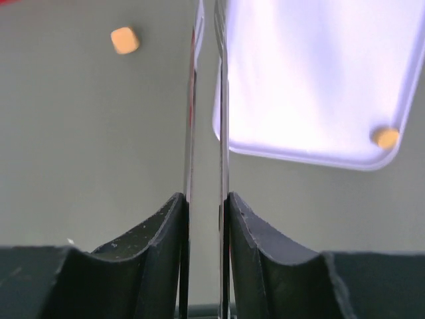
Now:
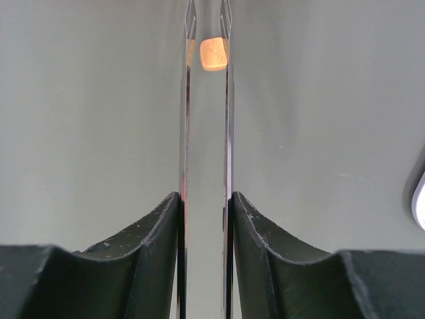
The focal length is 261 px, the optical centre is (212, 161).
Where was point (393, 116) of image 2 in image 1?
[184, 66]
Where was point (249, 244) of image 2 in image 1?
on the gripper
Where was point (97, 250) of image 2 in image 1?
on the gripper
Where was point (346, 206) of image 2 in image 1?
[173, 142]
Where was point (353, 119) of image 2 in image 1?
[156, 76]
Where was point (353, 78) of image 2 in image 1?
[146, 45]
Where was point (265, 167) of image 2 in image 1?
[107, 126]
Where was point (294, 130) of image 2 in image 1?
[118, 94]
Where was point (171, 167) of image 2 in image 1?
[46, 140]
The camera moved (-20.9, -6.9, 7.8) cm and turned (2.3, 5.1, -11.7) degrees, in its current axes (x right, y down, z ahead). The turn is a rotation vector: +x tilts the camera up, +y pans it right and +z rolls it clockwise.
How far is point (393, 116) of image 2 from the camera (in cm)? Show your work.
In image 1: (184, 66)
Lens distortion: small
With the camera's turn undone = (184, 66) rotated by (-2.3, -5.1, 11.7) degrees = (180, 71)
Parallax in x = 180 - 393 = -213 px
Pixels from centre = 180 - 212 = -32 px
Depth = (focal length * move right - pixels from centre * move ahead) / parallax = (261 * (-20.9) - (-32) * 7.8) / (-213) = (-5454.9 - (-249.6)) / (-213) = -5205.3 / (-213) = 24.4 cm
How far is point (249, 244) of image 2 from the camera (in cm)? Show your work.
In image 1: it moves with the camera, so can't triangulate
Depth by eye ~ 8.9 cm
